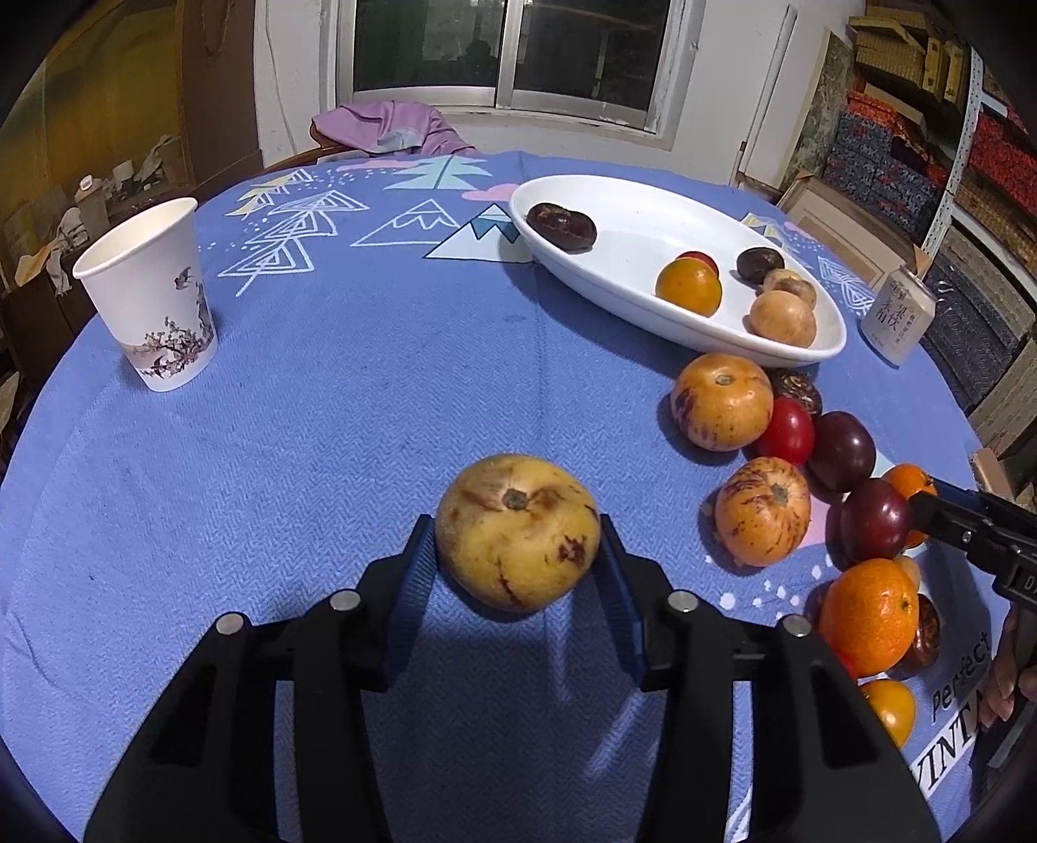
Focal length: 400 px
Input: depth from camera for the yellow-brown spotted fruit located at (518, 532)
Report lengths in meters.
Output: The depth is 0.092 m.
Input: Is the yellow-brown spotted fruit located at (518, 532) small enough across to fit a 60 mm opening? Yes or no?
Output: yes
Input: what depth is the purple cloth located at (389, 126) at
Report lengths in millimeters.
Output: Close to 740 mm.
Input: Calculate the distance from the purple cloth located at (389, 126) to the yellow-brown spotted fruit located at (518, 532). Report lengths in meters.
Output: I'd say 1.045 m.
